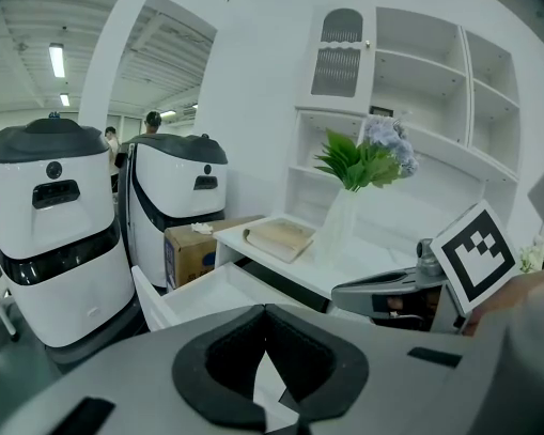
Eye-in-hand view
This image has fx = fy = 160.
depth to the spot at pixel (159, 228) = 67.0 centimetres
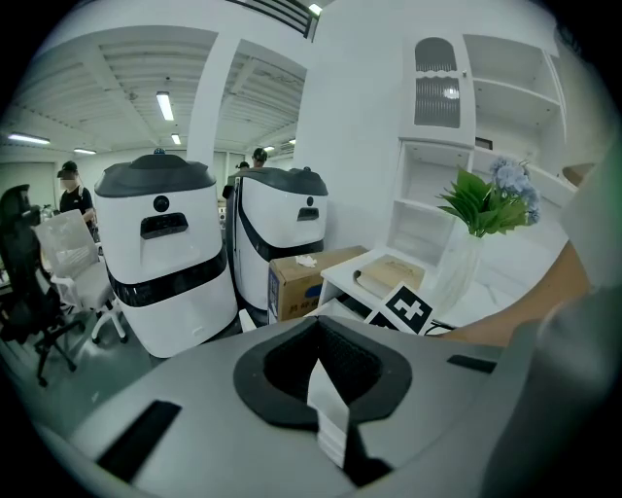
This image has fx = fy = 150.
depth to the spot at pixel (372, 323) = 16.4 centimetres
